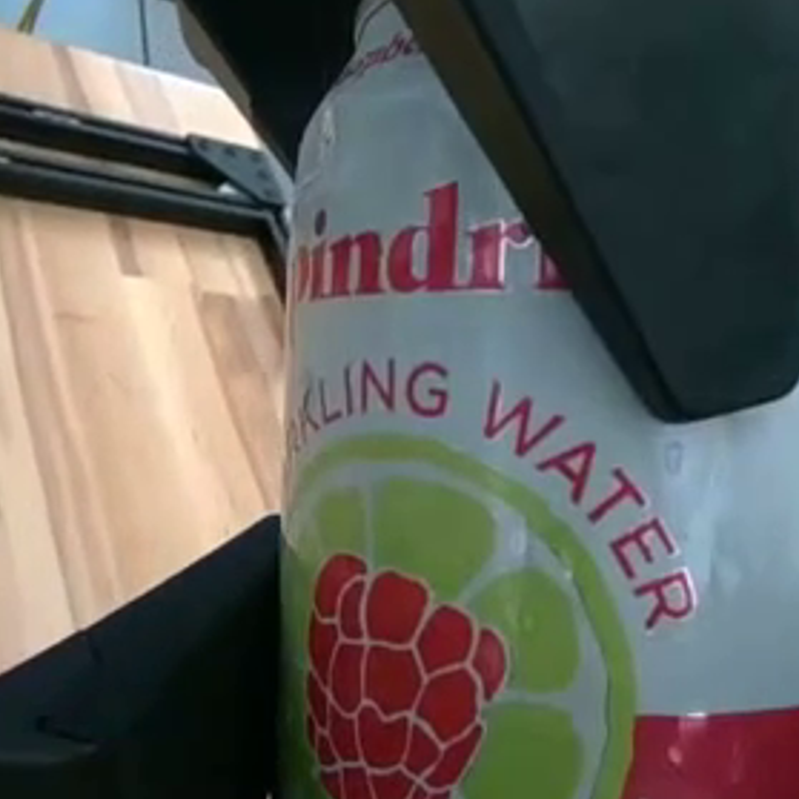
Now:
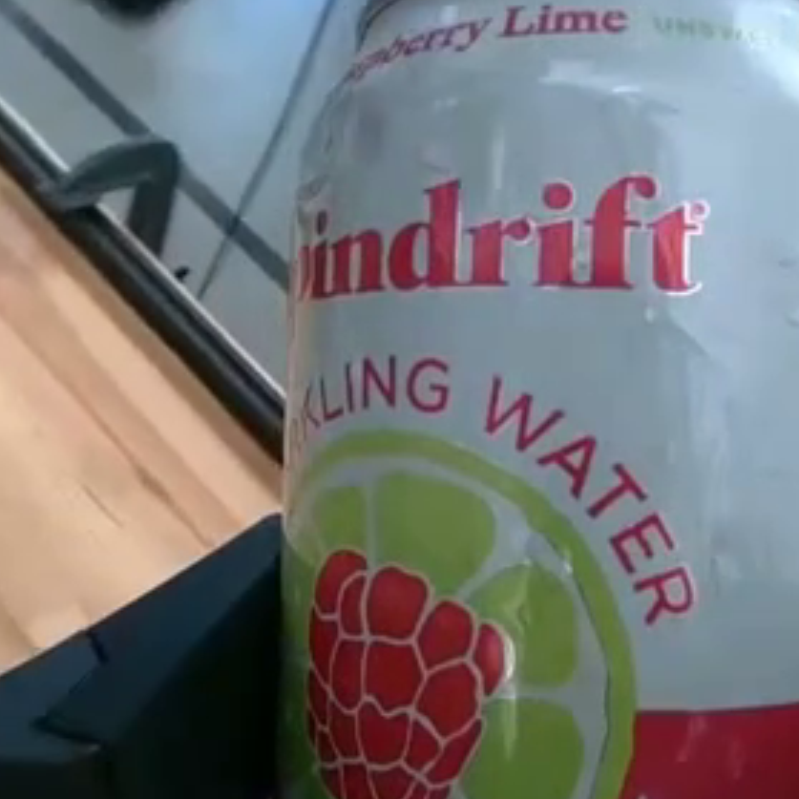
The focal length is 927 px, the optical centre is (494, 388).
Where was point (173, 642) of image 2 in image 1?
on the gripper
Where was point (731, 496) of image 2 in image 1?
moved
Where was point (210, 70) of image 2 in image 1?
hidden
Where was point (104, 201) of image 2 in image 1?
hidden
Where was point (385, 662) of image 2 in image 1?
moved
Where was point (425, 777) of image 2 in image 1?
moved
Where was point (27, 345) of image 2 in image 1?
[242, 442]
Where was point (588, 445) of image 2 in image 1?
moved
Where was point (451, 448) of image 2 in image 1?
moved
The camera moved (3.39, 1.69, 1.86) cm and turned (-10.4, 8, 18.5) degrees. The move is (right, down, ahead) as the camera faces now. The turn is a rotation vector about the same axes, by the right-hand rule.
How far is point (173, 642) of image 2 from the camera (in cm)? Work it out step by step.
In image 1: it moves with the camera, so can't triangulate
Depth by eye ≈ 7.2 cm
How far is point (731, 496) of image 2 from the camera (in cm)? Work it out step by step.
In image 1: it moved, so can't triangulate
Depth by eye ≈ 7.7 cm
